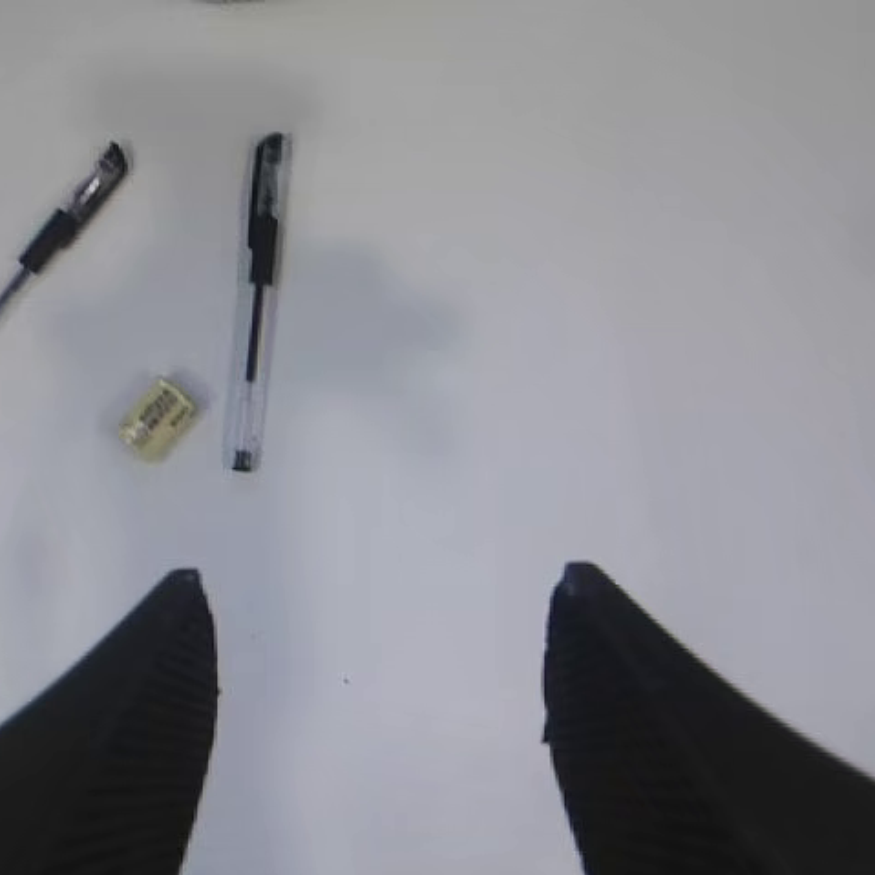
Is the gripper currently to the right of the small eraser, so that it must move left? yes
5.2 in forward along the gripper axis — would that still leave it short of the small eraser? yes
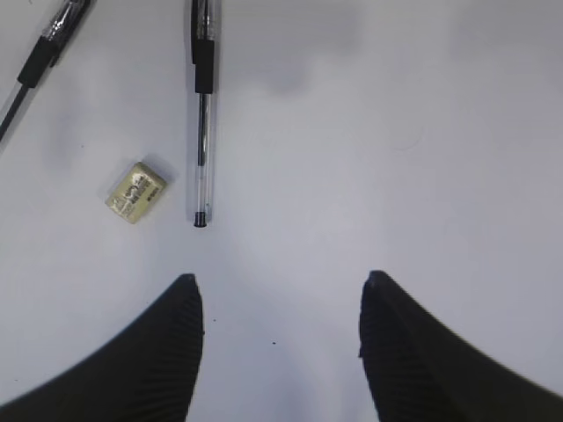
Is the gripper currently to the right of the eraser, so that it must move left? yes
2 in forward along the gripper axis — would that still leave it short of the eraser? yes
